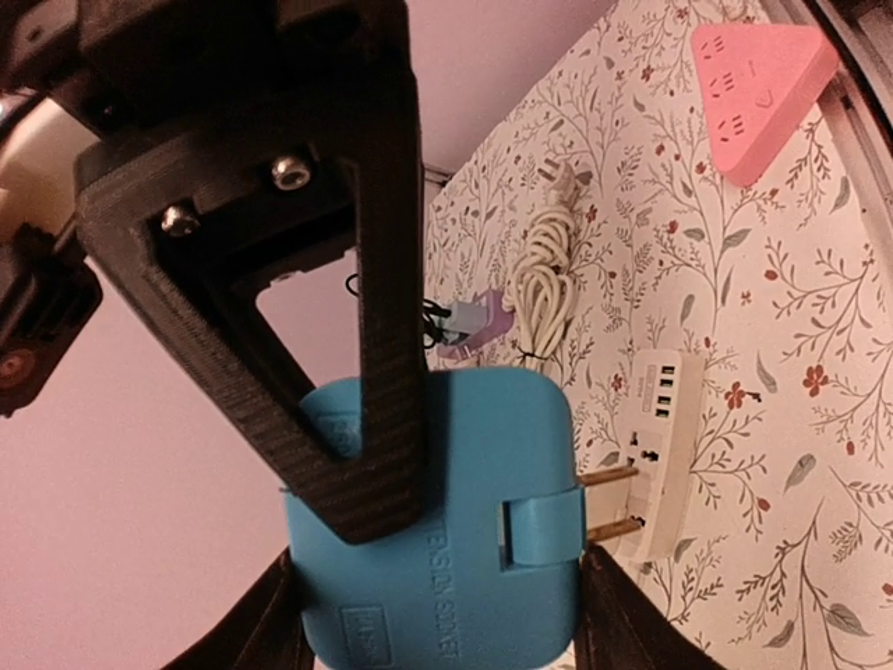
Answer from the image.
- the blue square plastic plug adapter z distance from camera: 3.1 in
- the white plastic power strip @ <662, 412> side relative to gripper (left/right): right
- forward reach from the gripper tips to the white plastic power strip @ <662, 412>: 7.7 in
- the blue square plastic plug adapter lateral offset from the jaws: right by 0.2 in
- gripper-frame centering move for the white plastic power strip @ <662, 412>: right by 6.1 in and down by 3.9 in
